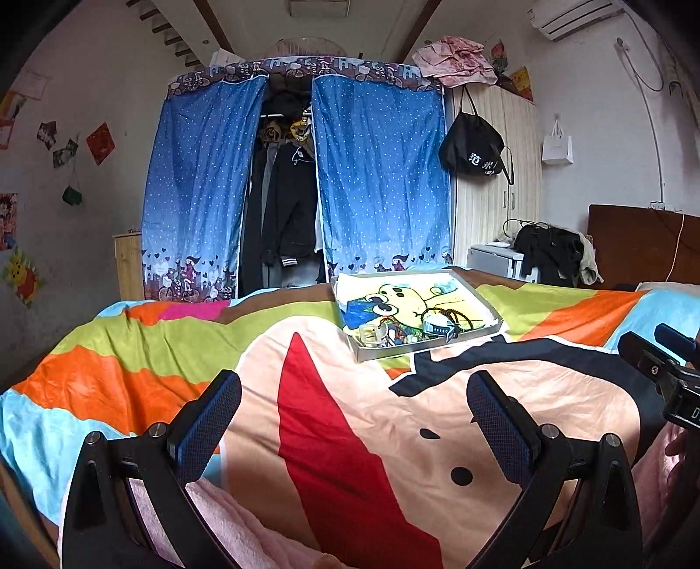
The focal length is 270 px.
Prompt: The spot at (427, 381) is it farther from camera than the spot at (463, 317)?
Response: No.

Prompt: The spot at (321, 303) is it farther from camera than the spot at (391, 261)?
Response: No.

Prompt: The spot at (323, 170) is it farther from camera than the spot at (292, 323)?
Response: Yes.

Prompt: Can you tell how far the spot at (412, 157) is from the camera? Tell me briefly.
Response: 116.1 cm or so.

Prompt: how far the spot at (292, 323) from the spot at (323, 170)
Tell me briefly.
Response: Estimated: 86.6 cm.

